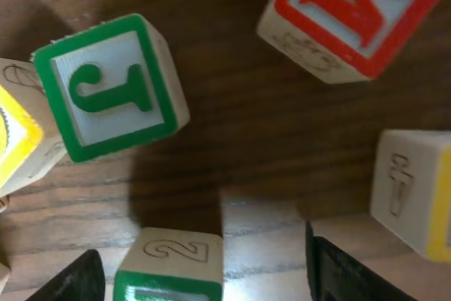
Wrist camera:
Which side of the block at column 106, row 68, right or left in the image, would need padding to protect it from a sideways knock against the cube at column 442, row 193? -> right
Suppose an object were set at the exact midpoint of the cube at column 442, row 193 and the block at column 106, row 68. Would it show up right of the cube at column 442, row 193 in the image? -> no
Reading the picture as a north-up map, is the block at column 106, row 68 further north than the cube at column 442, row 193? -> yes
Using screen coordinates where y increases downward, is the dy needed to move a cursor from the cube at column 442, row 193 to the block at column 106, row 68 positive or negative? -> negative
